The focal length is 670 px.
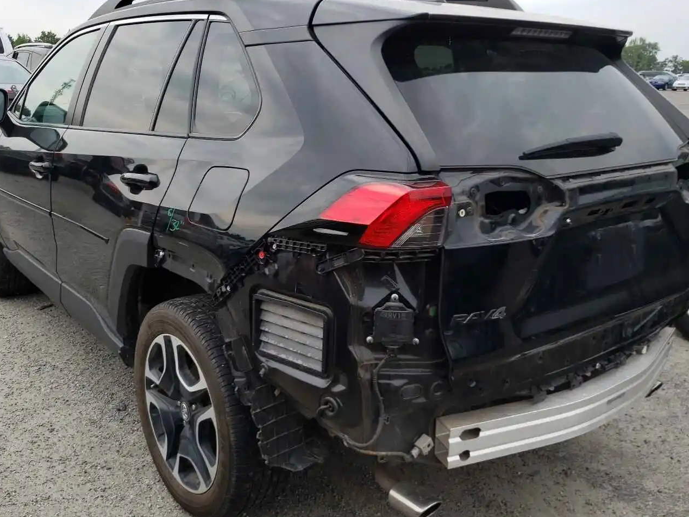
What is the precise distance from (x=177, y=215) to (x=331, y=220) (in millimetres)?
806

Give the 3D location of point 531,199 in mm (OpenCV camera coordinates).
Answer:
(551, -175, 2000)

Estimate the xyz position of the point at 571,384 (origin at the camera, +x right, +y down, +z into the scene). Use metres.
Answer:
(0.76, 0.42, 2.28)

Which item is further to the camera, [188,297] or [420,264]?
[188,297]

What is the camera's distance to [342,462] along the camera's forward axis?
9.72ft

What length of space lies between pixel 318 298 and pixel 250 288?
0.32 metres

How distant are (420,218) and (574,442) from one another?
194cm

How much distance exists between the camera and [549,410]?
2.11m

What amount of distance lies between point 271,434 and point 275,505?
0.64 m

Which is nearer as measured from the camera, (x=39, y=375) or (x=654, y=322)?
(x=654, y=322)

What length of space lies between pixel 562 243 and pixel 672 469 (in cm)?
156

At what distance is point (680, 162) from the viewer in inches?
100

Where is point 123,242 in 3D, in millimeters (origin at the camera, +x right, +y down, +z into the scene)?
(-918, -67, 2749)

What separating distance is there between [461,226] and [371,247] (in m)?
0.26

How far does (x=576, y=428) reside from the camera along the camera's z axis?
218 centimetres

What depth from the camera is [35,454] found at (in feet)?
9.92

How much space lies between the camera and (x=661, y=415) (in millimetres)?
3459

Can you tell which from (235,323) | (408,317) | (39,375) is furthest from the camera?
(39,375)

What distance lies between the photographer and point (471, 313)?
74.7 inches

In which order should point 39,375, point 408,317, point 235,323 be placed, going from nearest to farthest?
1. point 408,317
2. point 235,323
3. point 39,375

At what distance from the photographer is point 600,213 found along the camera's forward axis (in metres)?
2.16

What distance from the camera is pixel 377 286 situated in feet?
6.00
